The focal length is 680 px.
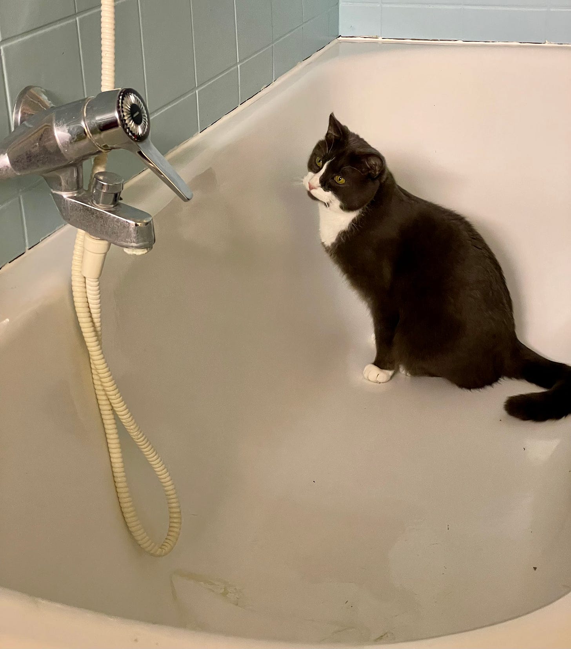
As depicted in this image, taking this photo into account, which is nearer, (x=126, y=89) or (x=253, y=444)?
(x=126, y=89)

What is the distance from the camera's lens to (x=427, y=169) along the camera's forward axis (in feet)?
4.88

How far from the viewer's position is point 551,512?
1.03 metres

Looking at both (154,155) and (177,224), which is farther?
(177,224)

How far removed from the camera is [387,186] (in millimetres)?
1206

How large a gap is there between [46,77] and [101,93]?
18cm

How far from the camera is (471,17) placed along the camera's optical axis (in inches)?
61.7

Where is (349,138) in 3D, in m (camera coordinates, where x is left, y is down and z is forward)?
(-0.11, -0.33, 1.21)

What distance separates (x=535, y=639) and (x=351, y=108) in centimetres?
125

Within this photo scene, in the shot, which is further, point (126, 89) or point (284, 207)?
point (284, 207)

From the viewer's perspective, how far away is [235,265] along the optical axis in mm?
1148

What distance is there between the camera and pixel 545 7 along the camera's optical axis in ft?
4.98

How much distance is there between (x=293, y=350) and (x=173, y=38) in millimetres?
582

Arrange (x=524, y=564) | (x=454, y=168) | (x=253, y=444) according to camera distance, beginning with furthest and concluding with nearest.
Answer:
(x=454, y=168) → (x=253, y=444) → (x=524, y=564)

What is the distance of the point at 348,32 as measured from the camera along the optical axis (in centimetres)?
168

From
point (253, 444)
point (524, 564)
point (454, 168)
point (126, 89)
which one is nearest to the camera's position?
point (126, 89)

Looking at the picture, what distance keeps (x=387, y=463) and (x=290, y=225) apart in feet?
1.61

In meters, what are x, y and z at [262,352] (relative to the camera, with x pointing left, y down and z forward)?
(0.04, 0.05, 1.21)

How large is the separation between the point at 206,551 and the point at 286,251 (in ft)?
1.98

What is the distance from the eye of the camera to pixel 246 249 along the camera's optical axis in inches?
46.6

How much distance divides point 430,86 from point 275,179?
18.3 inches

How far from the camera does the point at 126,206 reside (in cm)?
66

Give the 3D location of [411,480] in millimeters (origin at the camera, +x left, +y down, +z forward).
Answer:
(-204, 253, 1103)
